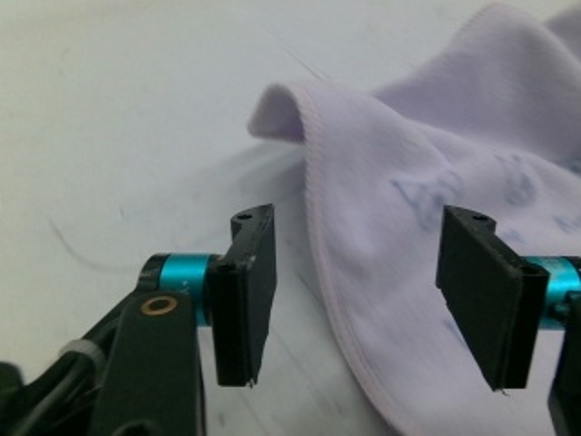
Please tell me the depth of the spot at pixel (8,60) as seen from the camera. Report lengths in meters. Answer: Around 0.202 m.
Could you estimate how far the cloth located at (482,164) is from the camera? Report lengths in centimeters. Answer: Approximately 17.3 cm.
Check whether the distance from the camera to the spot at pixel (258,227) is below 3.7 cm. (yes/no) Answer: no
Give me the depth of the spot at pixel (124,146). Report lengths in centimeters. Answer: Somewhere near 17.7 cm.
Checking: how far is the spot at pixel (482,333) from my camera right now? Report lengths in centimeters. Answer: It's 7.9 cm away.
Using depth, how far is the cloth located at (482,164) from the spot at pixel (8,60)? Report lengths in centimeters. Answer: Looks like 23.3 cm.
